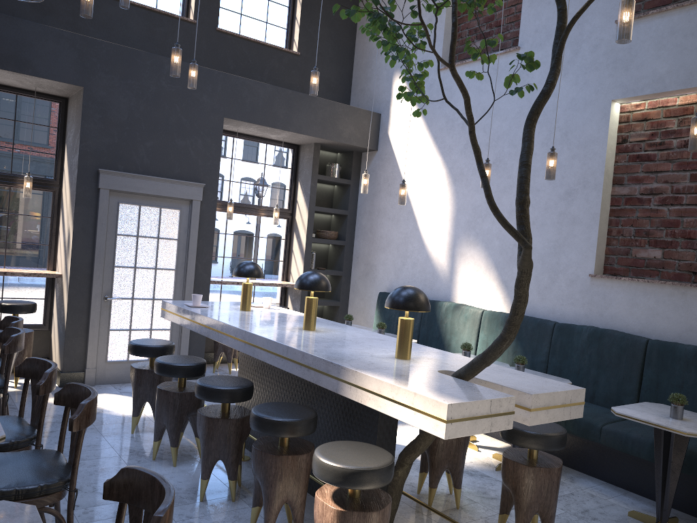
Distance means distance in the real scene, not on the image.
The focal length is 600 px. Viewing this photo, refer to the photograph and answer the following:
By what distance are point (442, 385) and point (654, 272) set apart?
3295 mm

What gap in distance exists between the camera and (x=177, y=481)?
403 cm

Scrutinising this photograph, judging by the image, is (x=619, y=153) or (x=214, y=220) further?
(x=214, y=220)

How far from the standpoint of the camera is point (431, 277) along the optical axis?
23.7 feet

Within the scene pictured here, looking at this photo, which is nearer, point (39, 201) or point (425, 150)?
point (39, 201)

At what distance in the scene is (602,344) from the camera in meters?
5.23

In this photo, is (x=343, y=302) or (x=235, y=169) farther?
(x=343, y=302)

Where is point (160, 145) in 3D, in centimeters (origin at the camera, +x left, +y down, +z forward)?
(201, -130, 647)

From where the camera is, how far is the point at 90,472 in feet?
13.2

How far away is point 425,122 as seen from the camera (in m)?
7.45

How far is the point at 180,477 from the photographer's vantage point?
4089 mm

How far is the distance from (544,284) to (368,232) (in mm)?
2922

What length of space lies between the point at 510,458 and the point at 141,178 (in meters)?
4.68

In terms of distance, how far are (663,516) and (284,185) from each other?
5.90m

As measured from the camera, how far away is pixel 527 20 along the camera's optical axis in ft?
20.6

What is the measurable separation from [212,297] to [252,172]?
172 cm

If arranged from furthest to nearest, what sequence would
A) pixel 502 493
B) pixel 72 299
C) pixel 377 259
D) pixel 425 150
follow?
pixel 377 259 → pixel 425 150 → pixel 72 299 → pixel 502 493

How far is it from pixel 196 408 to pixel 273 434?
4.52ft

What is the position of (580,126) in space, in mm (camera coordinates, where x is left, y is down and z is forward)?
(-2200, -1333, 5714)

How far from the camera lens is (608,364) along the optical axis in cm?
516

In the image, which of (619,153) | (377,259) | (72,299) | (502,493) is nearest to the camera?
(502,493)

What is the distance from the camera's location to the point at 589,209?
5595 millimetres

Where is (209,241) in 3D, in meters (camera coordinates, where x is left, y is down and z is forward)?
(1.58, -0.29, 6.87)
